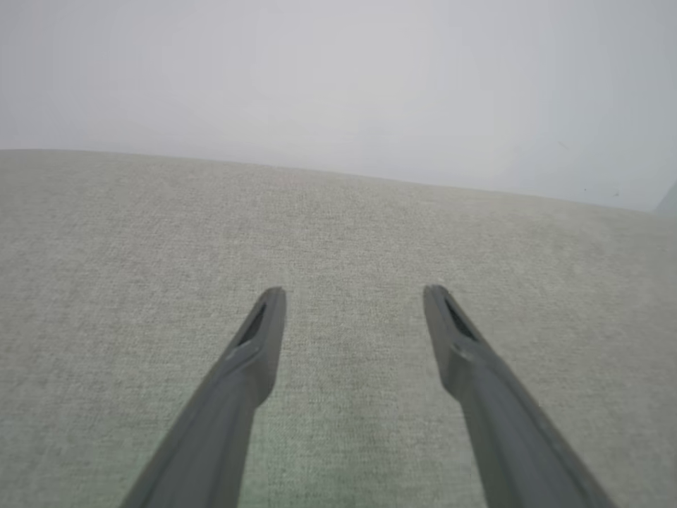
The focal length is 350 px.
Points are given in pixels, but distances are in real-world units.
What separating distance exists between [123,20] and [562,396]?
0.511 m

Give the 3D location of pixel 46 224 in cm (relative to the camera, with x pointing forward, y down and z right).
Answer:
(22.5, -1.9, -18.6)

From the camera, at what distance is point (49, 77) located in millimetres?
396

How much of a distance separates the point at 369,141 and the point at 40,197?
1.163ft

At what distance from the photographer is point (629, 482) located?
0.445ft

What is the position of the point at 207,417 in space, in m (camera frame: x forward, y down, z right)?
(0.066, 0.030, -0.024)

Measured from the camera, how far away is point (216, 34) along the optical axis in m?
0.382

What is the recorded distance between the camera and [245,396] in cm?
7.6

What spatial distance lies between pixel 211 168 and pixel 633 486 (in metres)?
0.344

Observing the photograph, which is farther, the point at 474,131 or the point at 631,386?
the point at 474,131

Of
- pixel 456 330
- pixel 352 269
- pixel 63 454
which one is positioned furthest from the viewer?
pixel 352 269

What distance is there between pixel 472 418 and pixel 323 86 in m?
0.429

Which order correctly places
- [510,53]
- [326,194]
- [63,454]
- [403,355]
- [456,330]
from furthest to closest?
[510,53] > [326,194] > [403,355] > [63,454] > [456,330]

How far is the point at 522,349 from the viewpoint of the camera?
0.181m

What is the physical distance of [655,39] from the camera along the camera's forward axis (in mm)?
413

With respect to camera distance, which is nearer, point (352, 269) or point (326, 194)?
point (352, 269)

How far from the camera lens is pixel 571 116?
0.469m

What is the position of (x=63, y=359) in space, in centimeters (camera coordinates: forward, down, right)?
(15.4, 4.6, -11.9)

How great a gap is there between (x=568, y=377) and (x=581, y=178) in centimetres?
49.2

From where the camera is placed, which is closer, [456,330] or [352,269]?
[456,330]

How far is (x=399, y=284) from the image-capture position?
21.0 centimetres

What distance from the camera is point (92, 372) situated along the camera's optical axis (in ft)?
0.493

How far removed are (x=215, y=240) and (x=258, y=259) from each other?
0.115 ft
